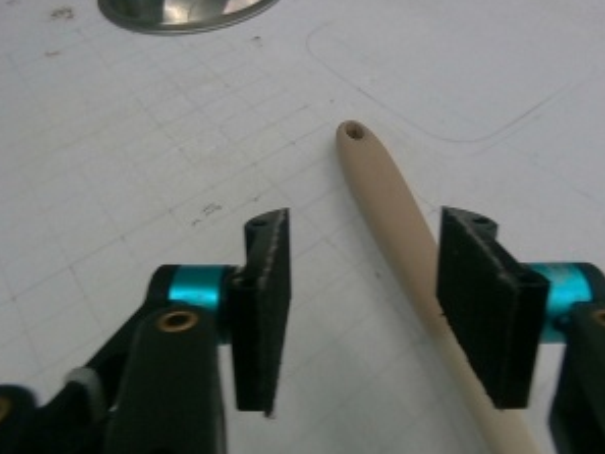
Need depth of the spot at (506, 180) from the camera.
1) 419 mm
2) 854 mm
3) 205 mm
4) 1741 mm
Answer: 3
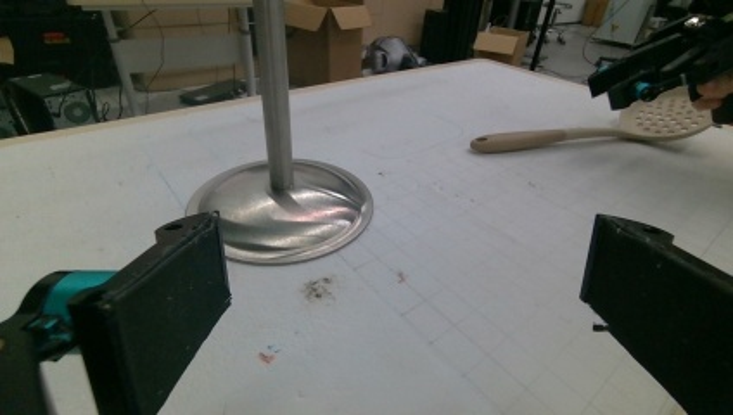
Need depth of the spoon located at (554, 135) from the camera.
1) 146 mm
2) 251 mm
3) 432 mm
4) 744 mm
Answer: 3
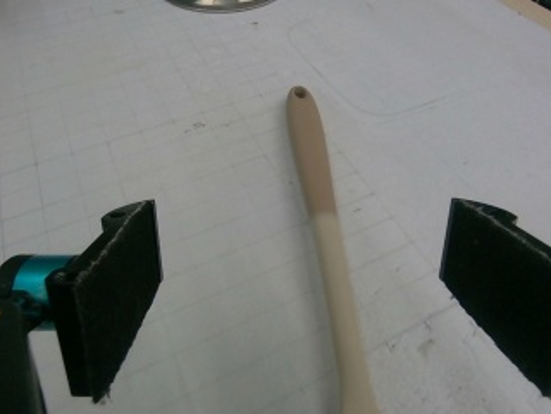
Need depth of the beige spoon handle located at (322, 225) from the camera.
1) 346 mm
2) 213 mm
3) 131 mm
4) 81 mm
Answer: 2
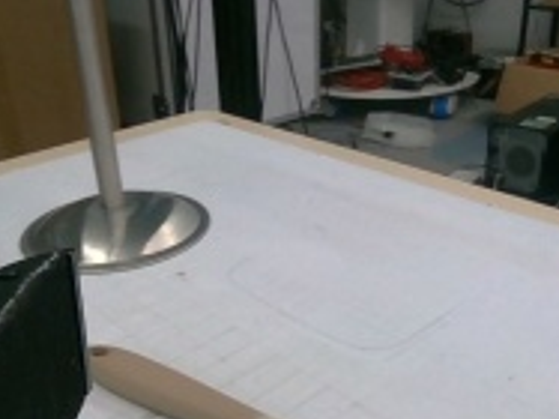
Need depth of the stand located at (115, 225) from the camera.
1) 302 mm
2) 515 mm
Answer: 2
